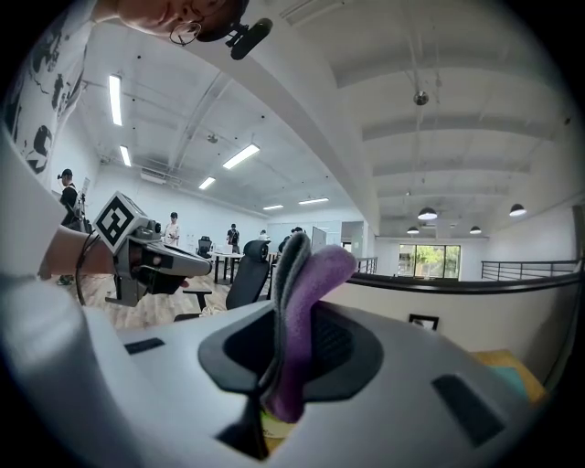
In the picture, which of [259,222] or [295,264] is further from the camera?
[259,222]

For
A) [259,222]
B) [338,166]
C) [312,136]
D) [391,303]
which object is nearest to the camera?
[391,303]

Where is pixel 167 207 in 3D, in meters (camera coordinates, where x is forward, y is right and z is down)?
(3.741, -4.300, -0.790)

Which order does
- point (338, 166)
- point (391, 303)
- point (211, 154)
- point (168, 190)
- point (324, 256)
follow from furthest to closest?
1. point (168, 190)
2. point (211, 154)
3. point (338, 166)
4. point (391, 303)
5. point (324, 256)

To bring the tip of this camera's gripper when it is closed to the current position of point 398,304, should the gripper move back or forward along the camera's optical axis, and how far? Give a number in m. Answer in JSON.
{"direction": "forward", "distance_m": 0.296}

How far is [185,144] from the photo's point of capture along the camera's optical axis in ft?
8.62

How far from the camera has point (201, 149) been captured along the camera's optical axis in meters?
2.98

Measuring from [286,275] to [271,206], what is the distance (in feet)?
19.58

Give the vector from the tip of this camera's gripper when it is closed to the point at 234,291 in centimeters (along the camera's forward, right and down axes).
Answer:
(90.0, -46.1, 43.3)

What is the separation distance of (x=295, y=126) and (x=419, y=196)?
5.09m

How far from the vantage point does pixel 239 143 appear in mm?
2919

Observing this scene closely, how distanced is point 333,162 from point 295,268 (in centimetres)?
170.6

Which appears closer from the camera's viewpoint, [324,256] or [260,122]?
[324,256]

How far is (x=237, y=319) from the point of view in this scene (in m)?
0.07

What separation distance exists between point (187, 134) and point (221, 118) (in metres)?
1.01

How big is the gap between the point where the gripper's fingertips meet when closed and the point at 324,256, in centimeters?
4.8

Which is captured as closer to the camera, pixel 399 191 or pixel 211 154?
pixel 211 154

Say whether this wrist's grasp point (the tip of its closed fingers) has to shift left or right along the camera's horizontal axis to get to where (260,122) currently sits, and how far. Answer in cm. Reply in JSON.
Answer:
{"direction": "left", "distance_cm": 66.4}

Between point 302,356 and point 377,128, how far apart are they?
3.48 metres

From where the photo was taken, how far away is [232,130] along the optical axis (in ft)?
8.20

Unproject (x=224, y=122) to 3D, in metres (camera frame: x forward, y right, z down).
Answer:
(2.274, -1.433, -2.272)

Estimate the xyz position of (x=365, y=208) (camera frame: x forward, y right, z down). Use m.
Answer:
(3.038, 1.732, -0.526)

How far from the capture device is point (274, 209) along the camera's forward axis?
5978 mm

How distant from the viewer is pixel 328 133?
46.87 inches

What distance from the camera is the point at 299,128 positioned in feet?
3.42

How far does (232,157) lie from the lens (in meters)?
2.49

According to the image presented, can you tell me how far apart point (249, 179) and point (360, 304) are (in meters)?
4.93
